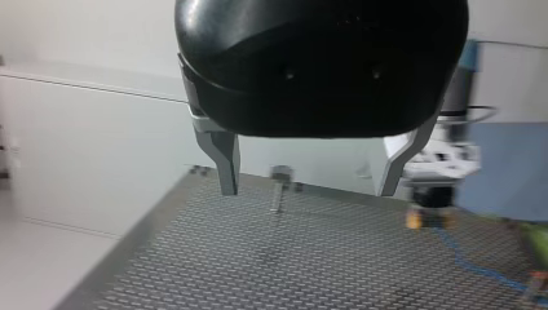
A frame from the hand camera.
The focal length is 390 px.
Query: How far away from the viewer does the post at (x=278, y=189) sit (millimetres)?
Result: 835
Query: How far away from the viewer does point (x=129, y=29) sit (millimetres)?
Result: 1592
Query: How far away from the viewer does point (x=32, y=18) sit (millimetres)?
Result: 1640
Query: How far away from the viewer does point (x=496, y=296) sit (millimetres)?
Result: 677
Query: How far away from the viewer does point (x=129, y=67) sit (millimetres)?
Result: 1664
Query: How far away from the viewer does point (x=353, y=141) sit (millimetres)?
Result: 1390
